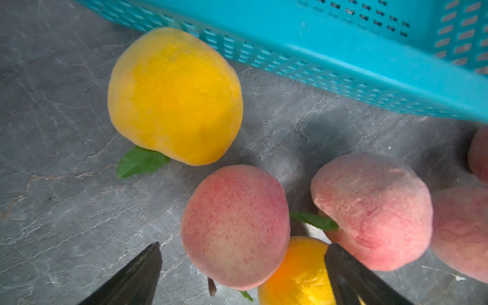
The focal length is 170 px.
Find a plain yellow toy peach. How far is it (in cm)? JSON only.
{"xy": [174, 94], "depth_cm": 8.0}
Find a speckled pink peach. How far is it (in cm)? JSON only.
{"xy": [235, 227], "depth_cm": 8.8}
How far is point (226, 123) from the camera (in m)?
0.098
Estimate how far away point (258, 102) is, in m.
0.153
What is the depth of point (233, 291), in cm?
16.5
